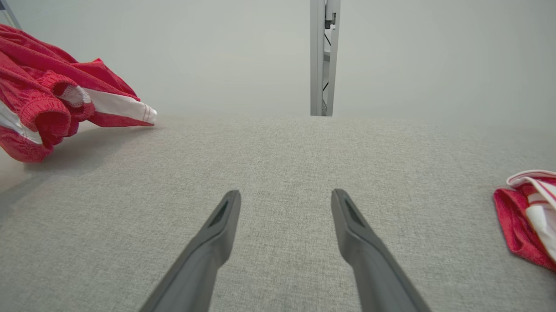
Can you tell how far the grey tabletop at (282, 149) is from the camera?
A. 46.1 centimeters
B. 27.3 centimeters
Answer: B
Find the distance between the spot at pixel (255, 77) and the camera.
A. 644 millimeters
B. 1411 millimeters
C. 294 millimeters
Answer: A
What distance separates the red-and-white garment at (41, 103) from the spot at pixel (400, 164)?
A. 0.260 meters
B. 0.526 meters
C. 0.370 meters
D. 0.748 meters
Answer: C
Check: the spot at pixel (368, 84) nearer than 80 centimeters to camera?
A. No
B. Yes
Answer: B
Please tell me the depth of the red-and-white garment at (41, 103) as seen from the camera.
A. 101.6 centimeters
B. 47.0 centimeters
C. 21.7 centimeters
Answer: C
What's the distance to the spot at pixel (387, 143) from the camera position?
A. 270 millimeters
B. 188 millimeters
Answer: A
